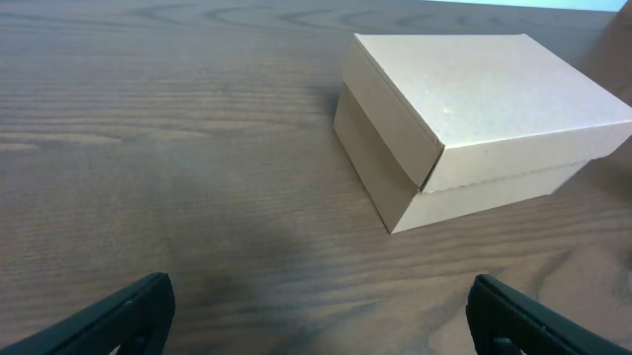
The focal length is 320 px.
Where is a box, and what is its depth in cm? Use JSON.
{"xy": [472, 122], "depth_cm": 20.0}
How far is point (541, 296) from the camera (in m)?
0.244
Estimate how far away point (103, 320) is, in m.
0.066
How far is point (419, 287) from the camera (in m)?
0.233
